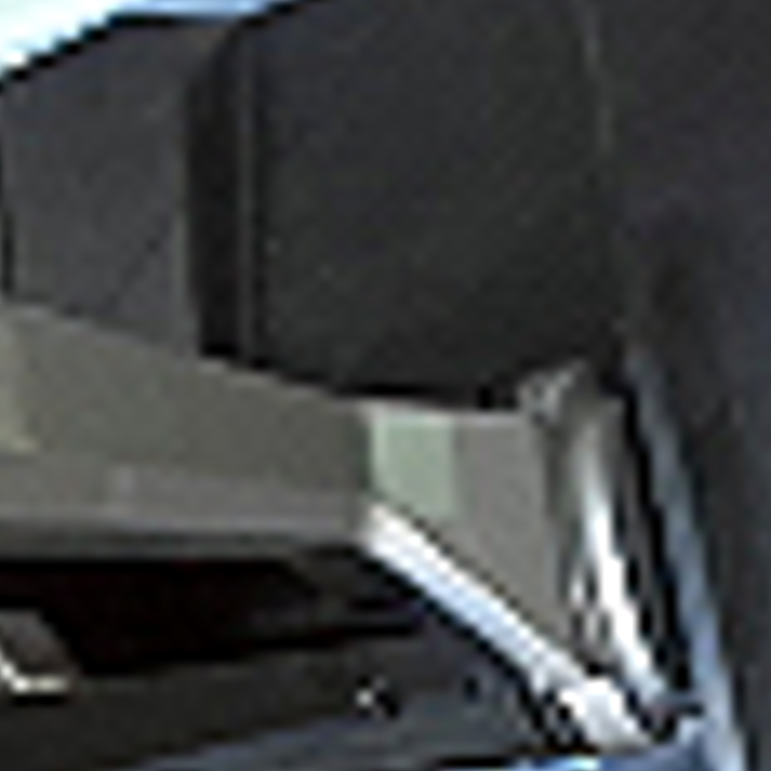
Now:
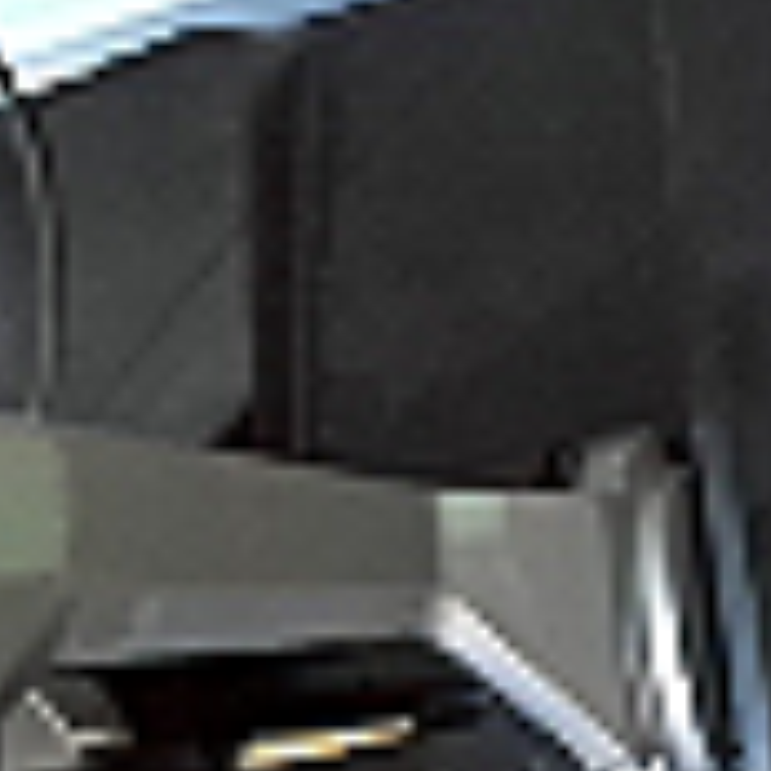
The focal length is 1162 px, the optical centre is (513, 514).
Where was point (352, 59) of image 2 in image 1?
[283, 42]
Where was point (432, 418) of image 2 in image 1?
[378, 379]
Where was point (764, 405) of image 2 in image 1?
[699, 338]
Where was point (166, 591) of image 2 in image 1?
[77, 453]
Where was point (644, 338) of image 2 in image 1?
[581, 286]
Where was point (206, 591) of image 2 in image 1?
[120, 460]
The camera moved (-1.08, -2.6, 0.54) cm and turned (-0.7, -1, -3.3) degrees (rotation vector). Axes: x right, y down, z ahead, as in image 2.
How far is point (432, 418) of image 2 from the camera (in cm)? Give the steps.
In image 1: (378, 379)
Lens distortion: small
With the camera's turn undone = (378, 379) rotated by (0.7, 1, 3.3) degrees = (407, 358)
Shift in y = 358 - 418 = -60 px
Pixels from centre = 358 - 514 = -156 px
Depth = (focal length * move down - pixels from centre * move ahead) / shift = (1162 * (-2.6) - (-156) * 0.54) / (-60) = (-3021.2 - (-84.24)) / (-60) = -2936.96 / (-60) = 48.9 cm
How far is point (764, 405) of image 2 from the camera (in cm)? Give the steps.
In image 1: (699, 338)
Lens distortion: small
With the camera's turn undone = (699, 338) rotated by (0.7, 1, 3.3) degrees = (731, 335)
Shift in y = 335 - 405 = -70 px
Pixels from centre = 335 - 514 = -179 px
Depth = (focal length * move down - pixels from centre * move ahead) / shift = (1162 * (-2.6) - (-179) * 0.54) / (-70) = (-3021.2 - (-96.66)) / (-70) = -2924.54 / (-70) = 41.8 cm
